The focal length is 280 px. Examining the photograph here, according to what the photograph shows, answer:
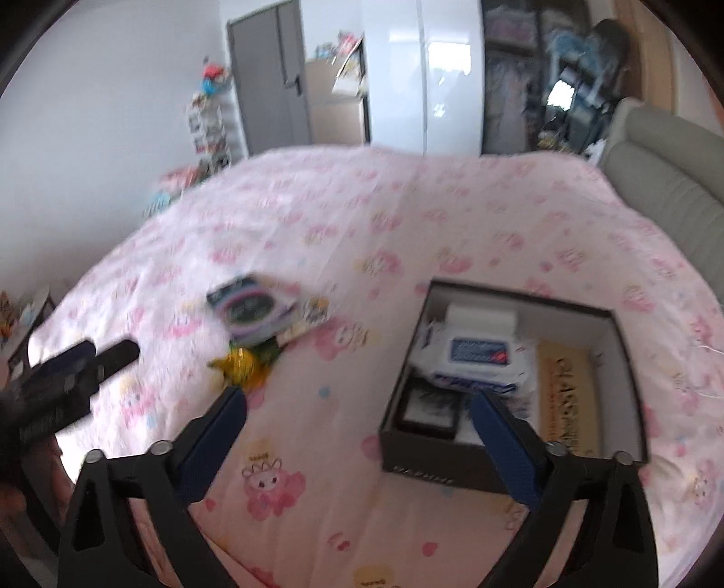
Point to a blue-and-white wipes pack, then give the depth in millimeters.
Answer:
[475,358], 305 millimeters

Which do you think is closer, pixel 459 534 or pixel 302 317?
pixel 459 534

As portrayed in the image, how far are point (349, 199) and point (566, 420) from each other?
0.747 metres

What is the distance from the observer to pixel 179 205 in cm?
95.6

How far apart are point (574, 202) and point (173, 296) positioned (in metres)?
1.115

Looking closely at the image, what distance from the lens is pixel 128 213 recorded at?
62.04 inches

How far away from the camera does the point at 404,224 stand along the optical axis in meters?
0.652

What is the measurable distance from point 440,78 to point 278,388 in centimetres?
192.6

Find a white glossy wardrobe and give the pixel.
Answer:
[426, 73]

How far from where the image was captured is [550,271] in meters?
0.484

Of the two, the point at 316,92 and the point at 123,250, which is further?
the point at 316,92

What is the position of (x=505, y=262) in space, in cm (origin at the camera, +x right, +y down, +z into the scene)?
(31.4, -10.1, 53.1)

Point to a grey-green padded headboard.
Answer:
(670, 181)

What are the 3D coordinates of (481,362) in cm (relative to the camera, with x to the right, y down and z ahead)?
(14.4, 6.2, 29.9)

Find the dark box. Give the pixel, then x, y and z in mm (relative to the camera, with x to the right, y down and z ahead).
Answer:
(460, 464), at (95, 145, 219)

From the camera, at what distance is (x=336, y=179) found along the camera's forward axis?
34.66 inches

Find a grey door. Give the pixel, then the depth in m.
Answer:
[272, 77], 1.877 m

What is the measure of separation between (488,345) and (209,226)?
0.794 m

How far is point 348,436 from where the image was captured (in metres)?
0.312

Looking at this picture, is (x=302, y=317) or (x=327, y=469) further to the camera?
(x=302, y=317)

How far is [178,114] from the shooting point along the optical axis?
1.603 meters

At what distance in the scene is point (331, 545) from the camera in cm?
21.7
